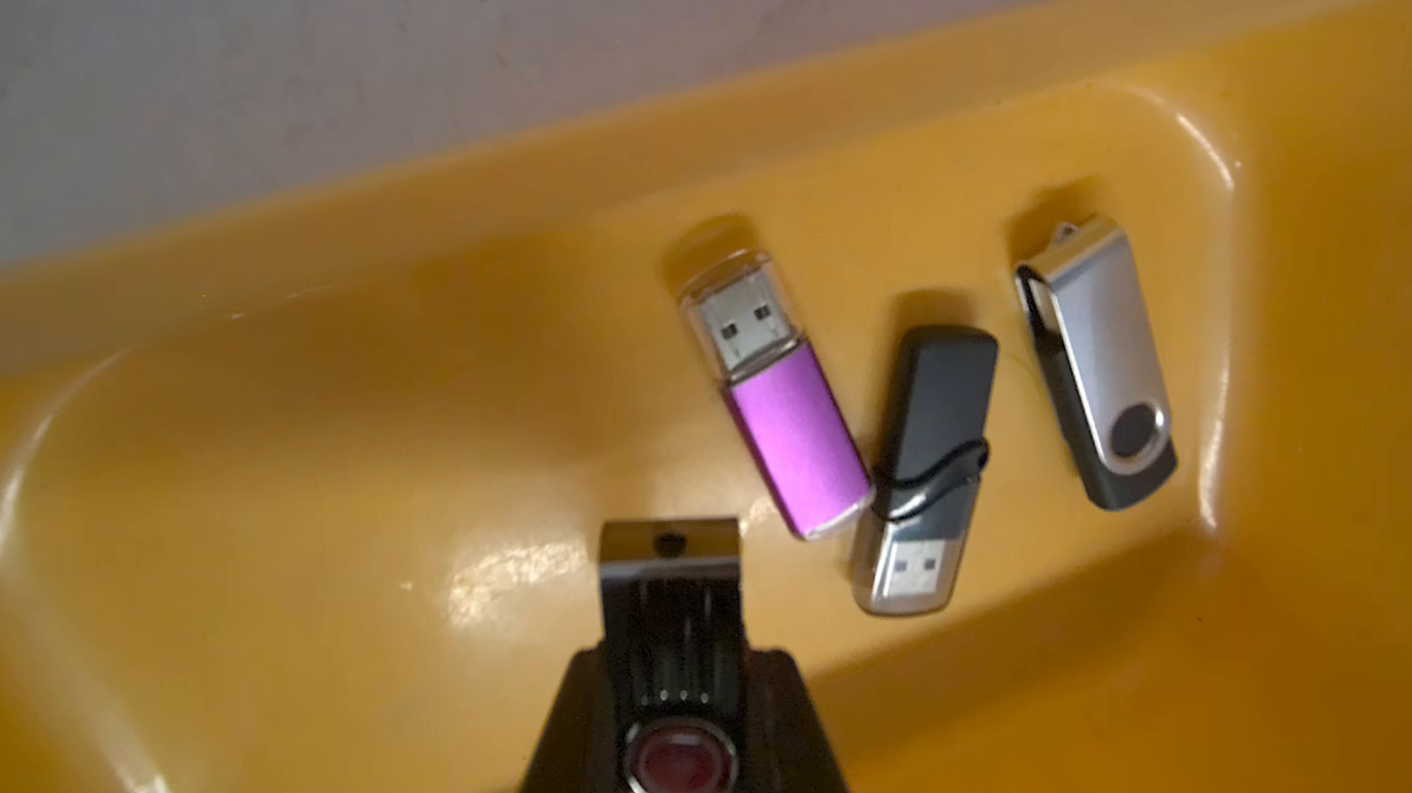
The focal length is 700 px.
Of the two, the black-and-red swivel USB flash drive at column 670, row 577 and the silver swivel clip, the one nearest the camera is the black-and-red swivel USB flash drive.
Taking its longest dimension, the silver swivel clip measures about 5.6 cm.
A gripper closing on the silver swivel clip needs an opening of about 2.1 cm.
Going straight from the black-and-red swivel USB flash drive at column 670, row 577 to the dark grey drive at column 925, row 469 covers 6.5 cm.
